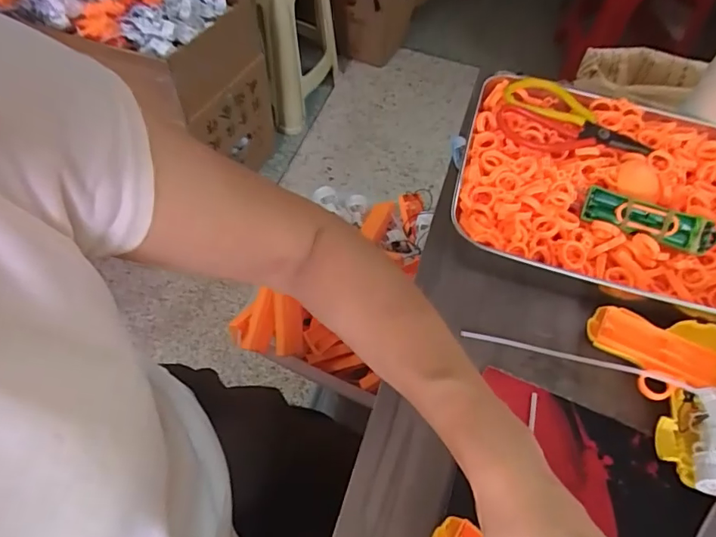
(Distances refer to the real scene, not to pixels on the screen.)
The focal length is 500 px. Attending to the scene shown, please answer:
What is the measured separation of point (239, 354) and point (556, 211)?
0.88 metres

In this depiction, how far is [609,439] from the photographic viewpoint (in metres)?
0.38

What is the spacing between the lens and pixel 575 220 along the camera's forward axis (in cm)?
45.9

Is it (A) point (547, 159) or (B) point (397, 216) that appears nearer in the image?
(A) point (547, 159)

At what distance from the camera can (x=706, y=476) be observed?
1.090 ft

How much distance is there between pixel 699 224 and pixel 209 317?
1049 millimetres

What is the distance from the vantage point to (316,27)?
5.231ft

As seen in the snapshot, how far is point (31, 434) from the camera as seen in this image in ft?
0.68

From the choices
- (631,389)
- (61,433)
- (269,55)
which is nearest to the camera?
(61,433)

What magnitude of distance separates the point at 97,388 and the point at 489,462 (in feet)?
0.62

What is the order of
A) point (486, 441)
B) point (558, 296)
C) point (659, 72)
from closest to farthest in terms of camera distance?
point (486, 441)
point (558, 296)
point (659, 72)

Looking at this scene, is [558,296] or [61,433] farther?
[558,296]

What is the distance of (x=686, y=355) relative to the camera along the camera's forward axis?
394 millimetres

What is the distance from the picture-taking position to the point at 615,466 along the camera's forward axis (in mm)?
364

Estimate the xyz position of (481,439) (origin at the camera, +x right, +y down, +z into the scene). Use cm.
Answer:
(6.3, 8.7, 25.4)

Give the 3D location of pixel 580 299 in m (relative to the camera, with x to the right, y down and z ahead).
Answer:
(0.198, 0.028, 0.438)

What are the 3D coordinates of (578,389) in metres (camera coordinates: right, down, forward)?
(0.182, 0.100, 0.405)

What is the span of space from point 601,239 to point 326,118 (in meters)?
1.33

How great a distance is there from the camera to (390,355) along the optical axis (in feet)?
0.98

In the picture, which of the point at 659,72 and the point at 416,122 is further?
the point at 416,122

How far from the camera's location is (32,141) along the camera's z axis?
19.5 cm

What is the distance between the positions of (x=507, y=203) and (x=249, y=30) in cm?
91.4

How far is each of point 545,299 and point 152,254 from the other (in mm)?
328
